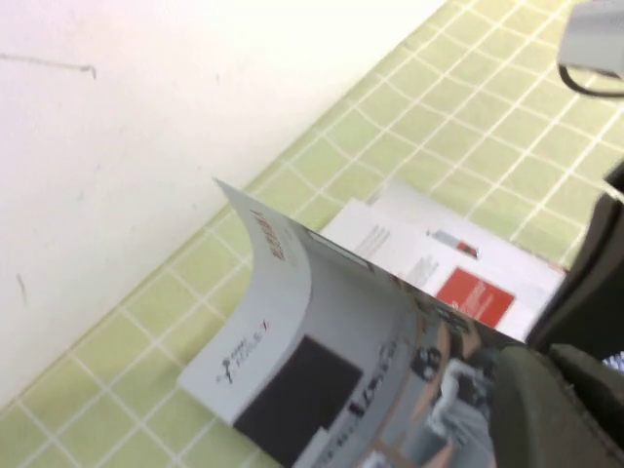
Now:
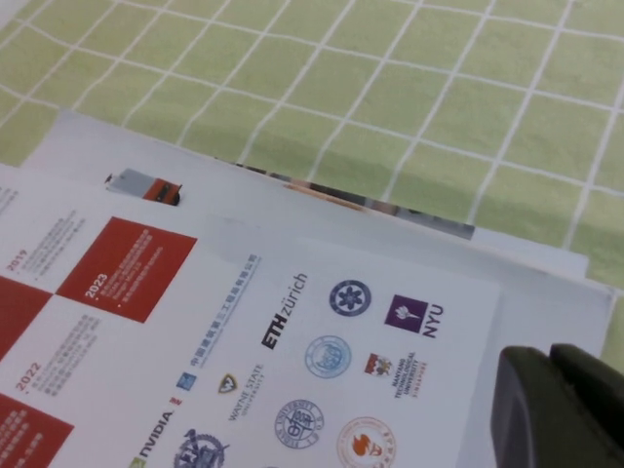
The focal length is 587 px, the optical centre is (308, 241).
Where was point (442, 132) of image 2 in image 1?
out of view
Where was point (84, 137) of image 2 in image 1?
[406, 201]
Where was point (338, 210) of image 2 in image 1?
hidden
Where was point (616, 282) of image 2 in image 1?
out of view
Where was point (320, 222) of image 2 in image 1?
hidden
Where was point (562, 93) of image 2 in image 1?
out of view
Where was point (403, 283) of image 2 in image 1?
hidden
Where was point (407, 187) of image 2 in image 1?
hidden
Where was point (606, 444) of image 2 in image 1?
on the gripper
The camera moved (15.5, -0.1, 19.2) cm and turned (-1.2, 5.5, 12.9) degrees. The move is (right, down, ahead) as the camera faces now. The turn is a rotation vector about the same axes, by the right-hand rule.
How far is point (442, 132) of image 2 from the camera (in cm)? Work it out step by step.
Match in image 1: out of view, so can't triangulate
Depth by eye ≈ 30.2 cm
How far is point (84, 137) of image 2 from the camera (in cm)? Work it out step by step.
Match in image 1: (406, 201)
Lens distortion: small
With the camera's turn undone = (406, 201) rotated by (1.2, -5.5, -12.9) degrees = (337, 175)
Parallax in x = 337 - 84 = 253 px
Pixels from centre = 337 - 308 = 29 px
Depth = (focal length * move right - pixels from centre * move ahead) / parallax = (587 * 15.5 - 29 * 19.2) / 253 = (9098.5 - 556.8) / 253 = 8541.7 / 253 = 33.8 cm
